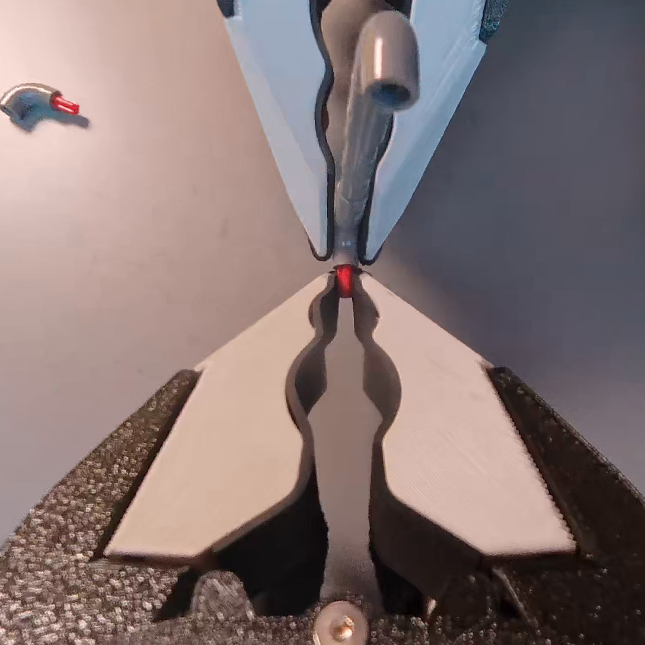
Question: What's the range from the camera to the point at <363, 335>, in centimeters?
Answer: About 12.9 centimeters.

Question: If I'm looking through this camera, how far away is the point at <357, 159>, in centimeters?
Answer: About 10.9 centimeters.

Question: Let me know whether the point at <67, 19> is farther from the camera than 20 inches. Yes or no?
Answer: No.

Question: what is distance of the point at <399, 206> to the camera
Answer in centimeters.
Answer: About 13.7 centimeters.

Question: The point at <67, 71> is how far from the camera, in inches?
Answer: About 7.7 inches.

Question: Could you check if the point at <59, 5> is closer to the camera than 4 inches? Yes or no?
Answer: No.

